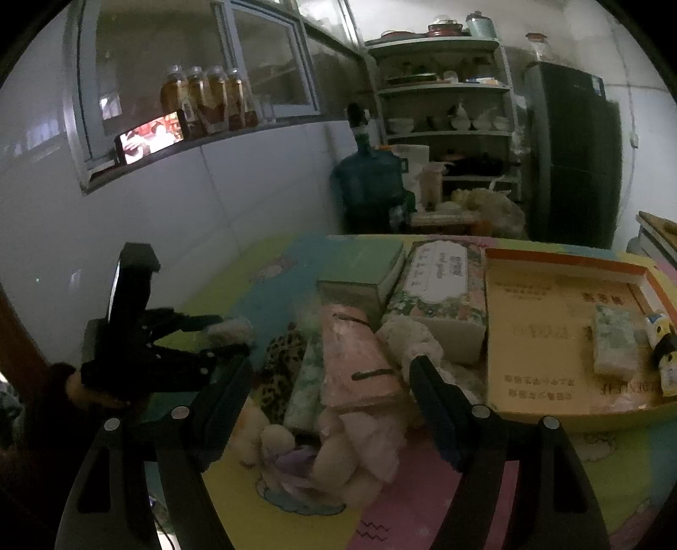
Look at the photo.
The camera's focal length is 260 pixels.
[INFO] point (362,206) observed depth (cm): 98.4
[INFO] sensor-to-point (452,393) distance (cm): 8.2
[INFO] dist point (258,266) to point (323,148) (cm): 64.1
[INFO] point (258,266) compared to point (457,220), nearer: point (258,266)
